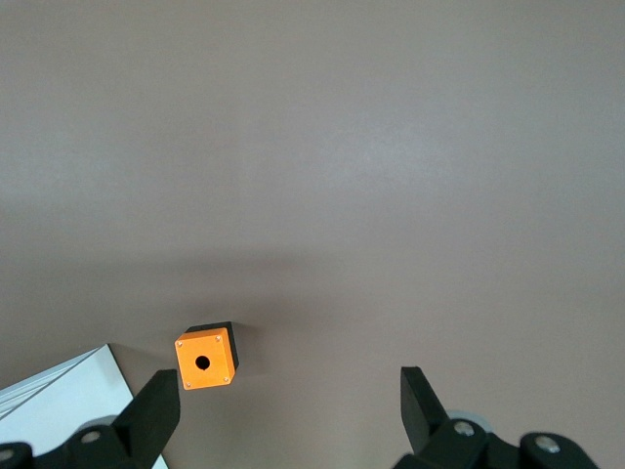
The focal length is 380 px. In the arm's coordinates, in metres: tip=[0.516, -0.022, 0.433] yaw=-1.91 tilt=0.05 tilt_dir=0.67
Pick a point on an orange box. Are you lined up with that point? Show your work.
Orange box: pixel (205, 349)
Spot straight below the gripper: (317, 248)
Offset right in the picture ≈ -0.166 m
Offset up in the picture ≈ -0.139 m
Picture right, in the arm's axes = (cos(yaw), sin(yaw)) = (cos(-1.91), sin(-1.91)) = (-0.333, -0.943)
Picture up, in the arm's axes = (-sin(yaw), cos(yaw)) = (0.943, -0.333)
Move = offset right × picture right + offset up × picture up = -0.166 × (-0.333, -0.943) + (-0.139) × (0.943, -0.333) = (-0.076, 0.203) m
Target = tip + move = (0.516, -0.022) + (-0.076, 0.203) = (0.440, 0.181) m
Length of the move = √((-0.076)² + 0.203²) = 0.217 m
Lined up (within 0.02 m)? 0.217 ≥ 0.02, so no
